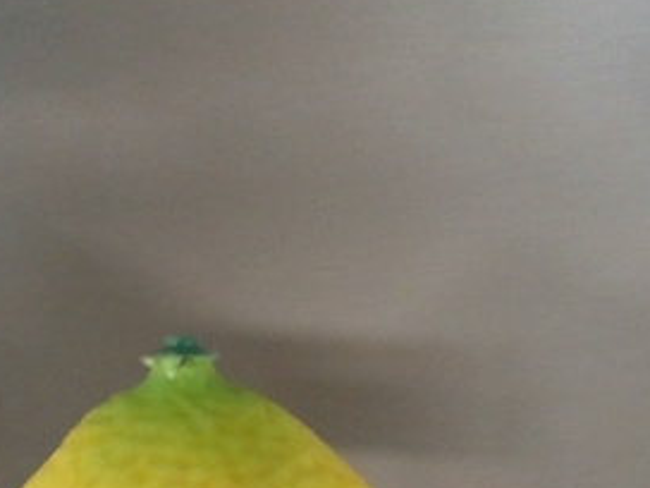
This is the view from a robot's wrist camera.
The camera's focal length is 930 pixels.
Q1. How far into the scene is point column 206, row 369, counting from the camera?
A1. Depth: 0.133 m.

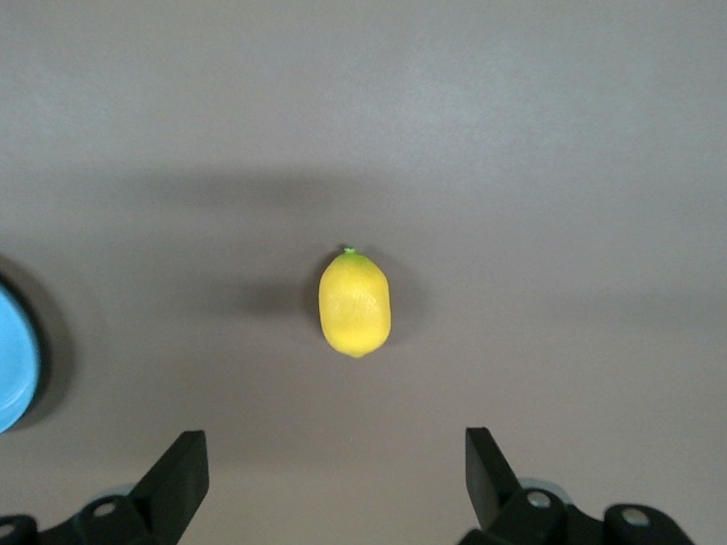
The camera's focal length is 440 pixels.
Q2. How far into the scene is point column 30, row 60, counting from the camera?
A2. Depth: 0.353 m.

